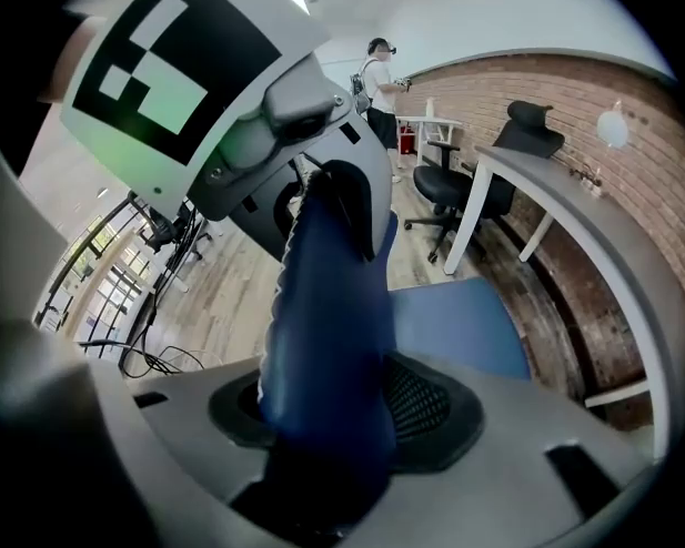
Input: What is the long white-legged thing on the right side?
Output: It is a desk with a grey top.
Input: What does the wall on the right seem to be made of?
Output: Reddish-brown brick
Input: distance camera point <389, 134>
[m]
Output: 1.410 m, roughly.
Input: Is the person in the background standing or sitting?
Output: The person is standing.
